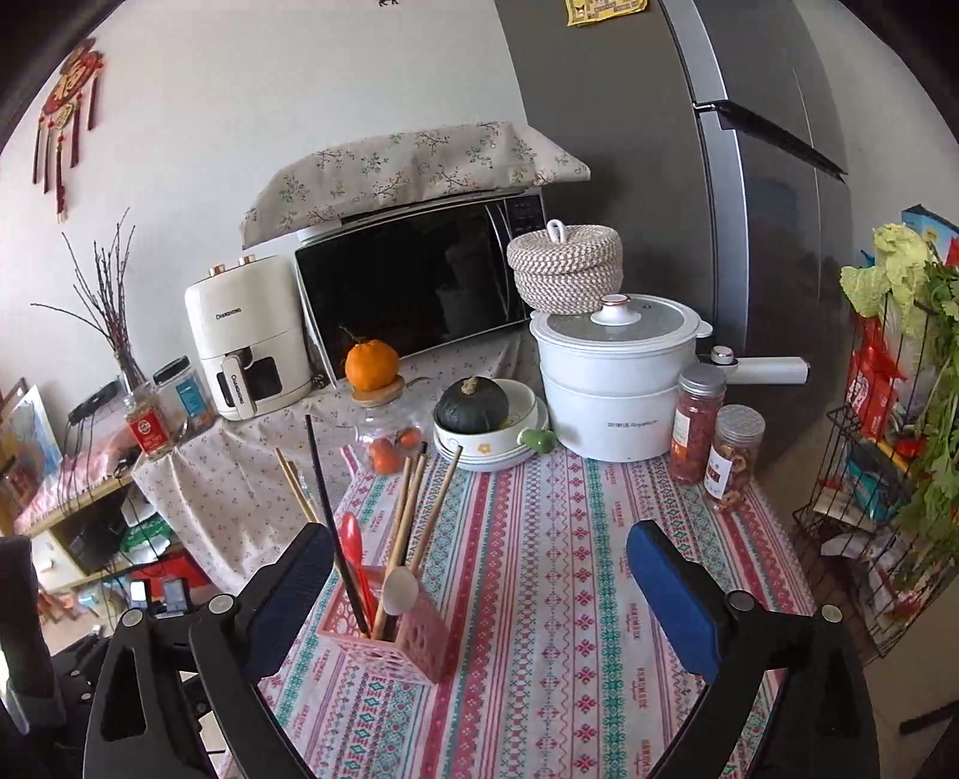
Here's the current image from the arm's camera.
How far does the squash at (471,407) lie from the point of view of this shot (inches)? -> 19.3 in
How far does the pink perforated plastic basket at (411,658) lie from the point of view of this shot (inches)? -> 9.4 in
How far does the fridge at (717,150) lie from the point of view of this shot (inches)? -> 14.1 in
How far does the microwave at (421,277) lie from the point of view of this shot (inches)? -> 22.9 in
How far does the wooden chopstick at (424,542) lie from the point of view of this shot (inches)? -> 10.3 in
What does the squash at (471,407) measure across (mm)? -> 100 mm
